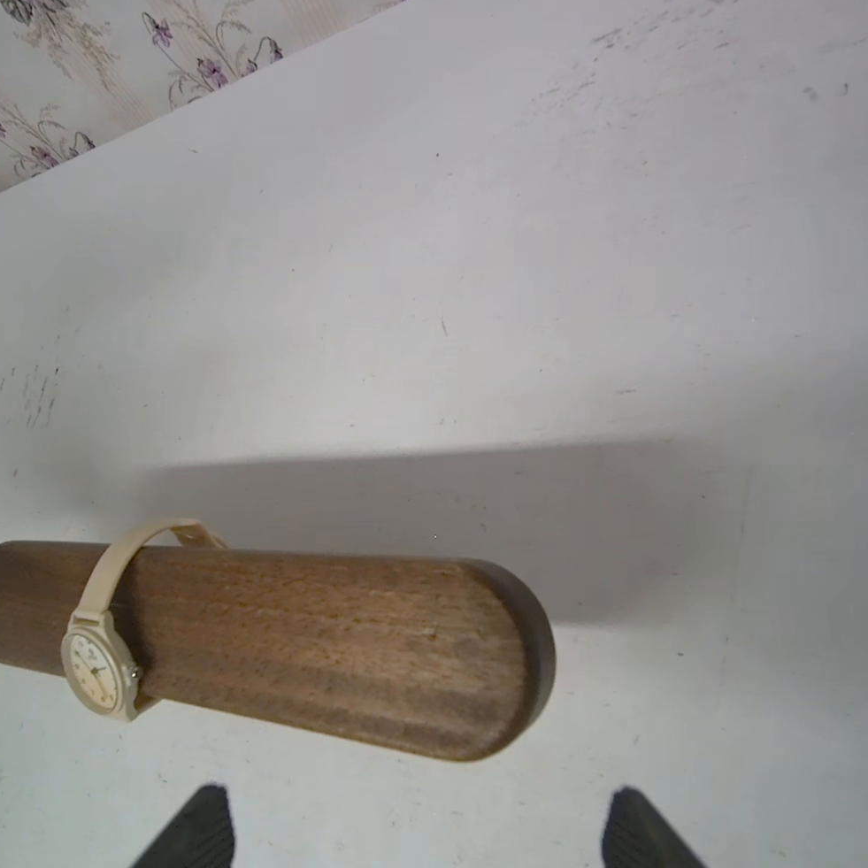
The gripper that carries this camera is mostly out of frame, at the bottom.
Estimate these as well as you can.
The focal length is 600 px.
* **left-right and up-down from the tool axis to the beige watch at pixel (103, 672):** 10.8cm left / 6.1cm down
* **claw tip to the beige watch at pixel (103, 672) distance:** 15.6cm
